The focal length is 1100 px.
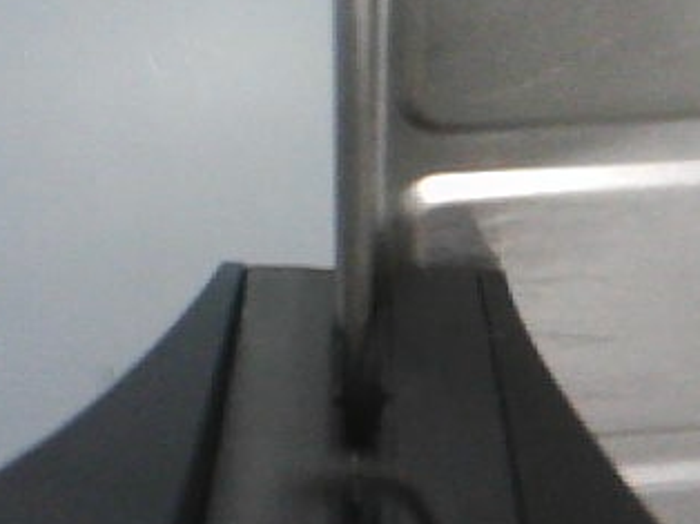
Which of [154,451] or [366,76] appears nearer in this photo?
[154,451]

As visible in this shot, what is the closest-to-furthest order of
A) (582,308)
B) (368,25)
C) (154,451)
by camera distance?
(154,451)
(368,25)
(582,308)

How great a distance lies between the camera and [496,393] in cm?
9.9

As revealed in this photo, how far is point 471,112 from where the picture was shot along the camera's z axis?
0.426 ft

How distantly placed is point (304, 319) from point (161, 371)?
20mm

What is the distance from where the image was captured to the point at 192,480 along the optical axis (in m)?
0.084

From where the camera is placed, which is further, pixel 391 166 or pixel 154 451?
pixel 391 166

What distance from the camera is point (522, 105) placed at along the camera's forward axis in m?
0.131

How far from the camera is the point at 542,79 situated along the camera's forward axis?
0.424ft

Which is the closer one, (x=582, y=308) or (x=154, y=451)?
(x=154, y=451)

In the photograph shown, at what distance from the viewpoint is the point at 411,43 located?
0.124 metres

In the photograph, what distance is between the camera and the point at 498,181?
13.4 cm

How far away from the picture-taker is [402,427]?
93 mm

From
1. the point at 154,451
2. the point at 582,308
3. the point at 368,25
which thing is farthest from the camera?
the point at 582,308

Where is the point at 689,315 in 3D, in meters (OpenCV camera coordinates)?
(0.045, 0.007, 0.149)

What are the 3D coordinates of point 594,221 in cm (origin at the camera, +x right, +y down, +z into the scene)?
(3.0, -0.5, 13.8)

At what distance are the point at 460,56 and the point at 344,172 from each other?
2.3 cm

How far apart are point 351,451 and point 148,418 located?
20mm

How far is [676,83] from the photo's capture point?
0.133m

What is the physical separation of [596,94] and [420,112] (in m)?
0.022

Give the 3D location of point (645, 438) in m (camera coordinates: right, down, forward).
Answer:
(0.040, 0.024, 0.157)

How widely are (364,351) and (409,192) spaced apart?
0.027 m
